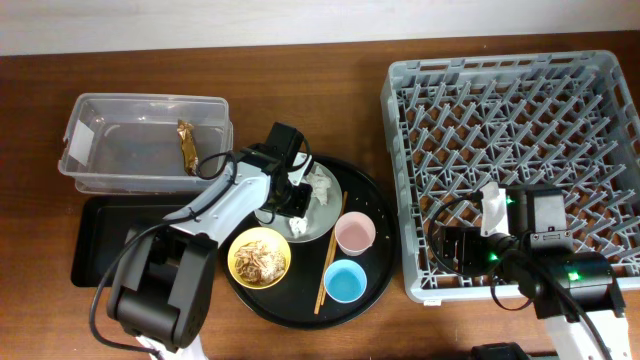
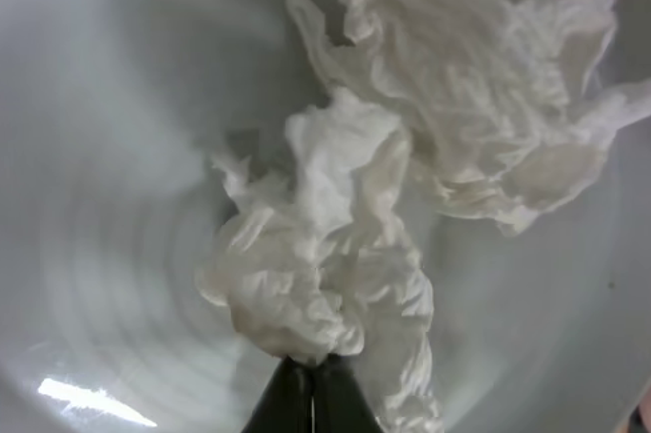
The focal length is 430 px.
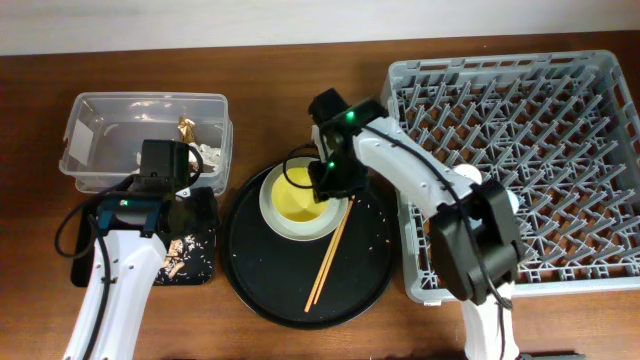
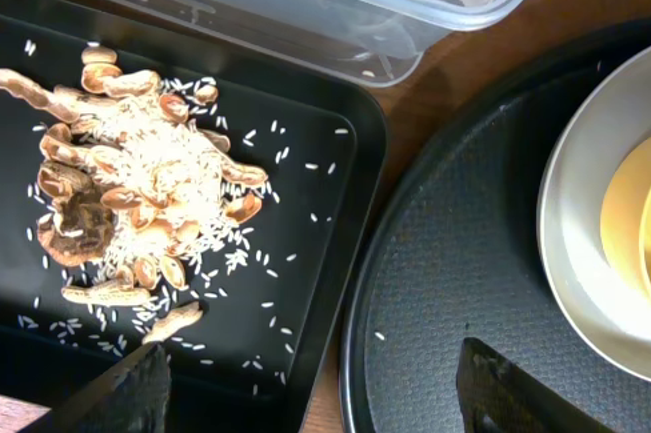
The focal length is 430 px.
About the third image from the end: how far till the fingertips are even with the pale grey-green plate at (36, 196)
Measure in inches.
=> Approx. 0.5 inches.
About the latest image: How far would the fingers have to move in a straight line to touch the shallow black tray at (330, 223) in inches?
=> The gap is 5.6 inches.
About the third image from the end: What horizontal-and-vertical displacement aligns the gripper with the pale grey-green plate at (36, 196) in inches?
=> The move is 2.4 inches to the left and 1.3 inches up.
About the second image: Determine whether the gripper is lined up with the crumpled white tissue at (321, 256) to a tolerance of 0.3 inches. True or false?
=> False.
